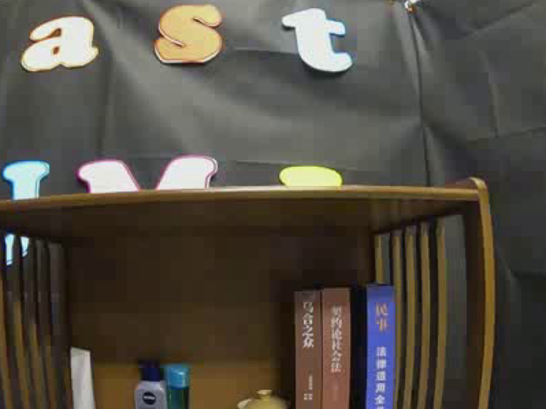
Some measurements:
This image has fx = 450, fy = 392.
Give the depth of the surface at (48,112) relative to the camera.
about 107 centimetres
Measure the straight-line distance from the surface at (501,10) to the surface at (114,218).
about 125 centimetres
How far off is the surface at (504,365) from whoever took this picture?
about 91 centimetres
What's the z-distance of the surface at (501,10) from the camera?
about 107 centimetres
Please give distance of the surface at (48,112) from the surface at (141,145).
about 29 centimetres
